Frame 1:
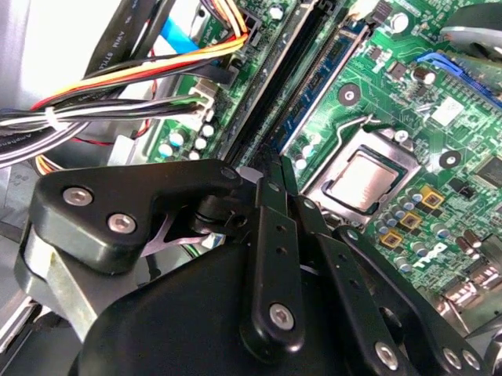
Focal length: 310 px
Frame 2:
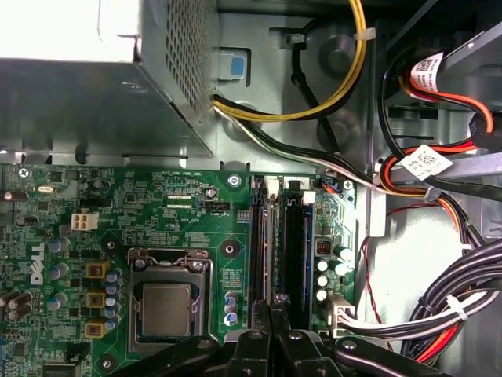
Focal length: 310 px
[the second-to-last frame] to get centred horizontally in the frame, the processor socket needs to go left.
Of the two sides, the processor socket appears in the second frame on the left.
